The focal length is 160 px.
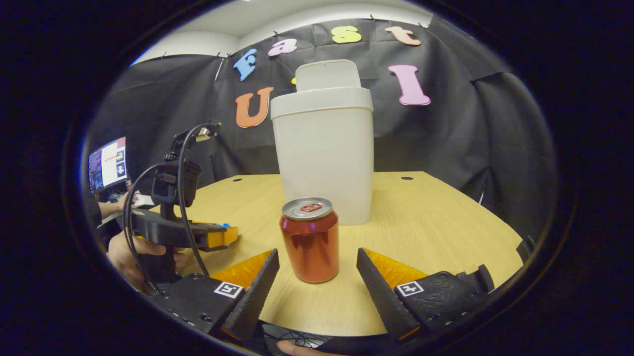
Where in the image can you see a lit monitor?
[107,164]

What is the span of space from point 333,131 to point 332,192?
0.126 metres

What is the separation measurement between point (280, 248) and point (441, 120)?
881 mm

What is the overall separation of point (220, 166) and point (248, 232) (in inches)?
38.49

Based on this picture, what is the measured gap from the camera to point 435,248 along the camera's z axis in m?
0.182

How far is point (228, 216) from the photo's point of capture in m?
0.376

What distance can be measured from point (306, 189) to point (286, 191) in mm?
45

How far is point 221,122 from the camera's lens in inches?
36.28

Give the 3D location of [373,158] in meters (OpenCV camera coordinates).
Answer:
(0.100, -0.053, 0.274)

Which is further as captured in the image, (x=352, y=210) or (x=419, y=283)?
(x=352, y=210)

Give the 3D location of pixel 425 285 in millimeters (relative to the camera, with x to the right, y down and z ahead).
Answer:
(63, 68, 57)

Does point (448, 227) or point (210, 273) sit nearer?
point (210, 273)

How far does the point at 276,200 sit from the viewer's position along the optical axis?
0.482m

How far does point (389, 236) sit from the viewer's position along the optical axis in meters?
0.248

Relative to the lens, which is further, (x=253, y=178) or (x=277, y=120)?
(x=253, y=178)

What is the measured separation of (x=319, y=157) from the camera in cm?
27.6

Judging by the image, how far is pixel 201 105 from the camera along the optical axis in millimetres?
826

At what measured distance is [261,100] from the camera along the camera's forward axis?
0.831 metres
